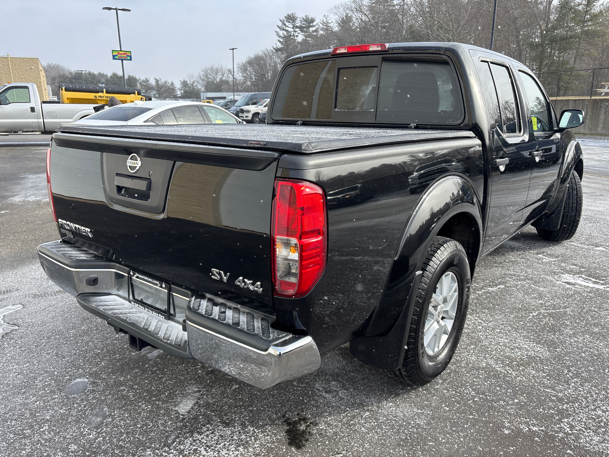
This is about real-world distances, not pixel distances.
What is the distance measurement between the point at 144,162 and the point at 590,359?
2986 millimetres

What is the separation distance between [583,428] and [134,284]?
2.42 m

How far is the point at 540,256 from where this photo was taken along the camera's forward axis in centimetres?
495

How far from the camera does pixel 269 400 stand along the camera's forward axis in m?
2.46

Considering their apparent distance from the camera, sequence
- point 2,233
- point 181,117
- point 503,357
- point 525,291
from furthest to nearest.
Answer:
point 181,117 → point 2,233 → point 525,291 → point 503,357

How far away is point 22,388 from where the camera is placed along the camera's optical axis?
2.54 m

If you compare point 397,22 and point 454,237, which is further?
point 397,22

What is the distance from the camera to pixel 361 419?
2311mm

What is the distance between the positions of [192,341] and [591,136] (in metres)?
28.4

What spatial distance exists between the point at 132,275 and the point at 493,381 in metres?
2.17

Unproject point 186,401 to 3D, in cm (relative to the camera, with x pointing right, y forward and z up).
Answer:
(-65, 243, -95)

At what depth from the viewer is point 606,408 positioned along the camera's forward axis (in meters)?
2.40

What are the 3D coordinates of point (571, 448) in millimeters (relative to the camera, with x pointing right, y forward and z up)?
(1273, 2113, -1050)

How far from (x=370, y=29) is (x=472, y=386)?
48248mm

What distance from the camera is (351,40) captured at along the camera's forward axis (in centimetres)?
4775

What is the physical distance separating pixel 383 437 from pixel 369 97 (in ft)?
8.16

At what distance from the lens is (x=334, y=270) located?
6.00 feet

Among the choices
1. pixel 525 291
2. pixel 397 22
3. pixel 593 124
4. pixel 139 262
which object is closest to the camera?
pixel 139 262

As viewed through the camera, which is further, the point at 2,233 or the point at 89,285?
the point at 2,233

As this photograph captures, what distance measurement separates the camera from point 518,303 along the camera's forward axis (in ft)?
12.3

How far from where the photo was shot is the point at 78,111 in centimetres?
1716

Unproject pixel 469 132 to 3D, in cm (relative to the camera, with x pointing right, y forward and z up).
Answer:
(106, 284, 61)

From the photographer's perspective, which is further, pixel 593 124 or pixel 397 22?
pixel 397 22
